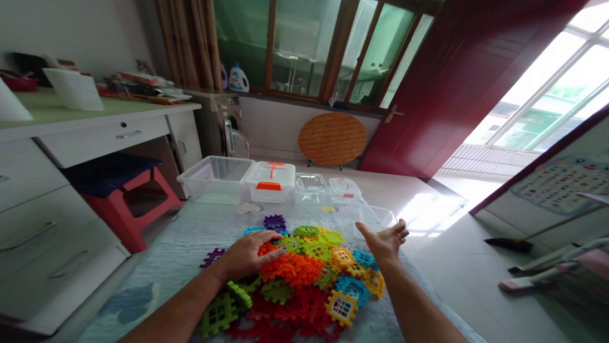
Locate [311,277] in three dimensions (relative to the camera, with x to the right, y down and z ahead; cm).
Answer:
(1.3, 25.3, 29.5)

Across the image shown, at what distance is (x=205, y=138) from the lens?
1.370 m

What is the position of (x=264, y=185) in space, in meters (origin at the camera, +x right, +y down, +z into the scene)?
(-0.113, 0.056, 0.502)

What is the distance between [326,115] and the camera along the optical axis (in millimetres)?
1901

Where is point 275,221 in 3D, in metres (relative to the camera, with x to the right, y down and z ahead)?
(-0.082, 0.186, 0.481)

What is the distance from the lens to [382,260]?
330 mm

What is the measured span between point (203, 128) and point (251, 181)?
1.114m

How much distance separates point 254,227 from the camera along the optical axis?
1.477 ft

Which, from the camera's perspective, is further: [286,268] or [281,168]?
[281,168]

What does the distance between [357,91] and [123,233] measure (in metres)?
2.607

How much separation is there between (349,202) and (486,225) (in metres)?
2.006

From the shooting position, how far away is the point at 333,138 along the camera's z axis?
1.996 metres

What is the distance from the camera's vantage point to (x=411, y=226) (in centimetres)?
316.7

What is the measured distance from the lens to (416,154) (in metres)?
2.273

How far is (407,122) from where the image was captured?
1928mm

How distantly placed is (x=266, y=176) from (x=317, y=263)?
36.3 cm

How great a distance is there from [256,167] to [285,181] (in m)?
0.144

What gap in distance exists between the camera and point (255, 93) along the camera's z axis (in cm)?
187.9

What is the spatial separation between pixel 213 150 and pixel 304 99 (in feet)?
4.164
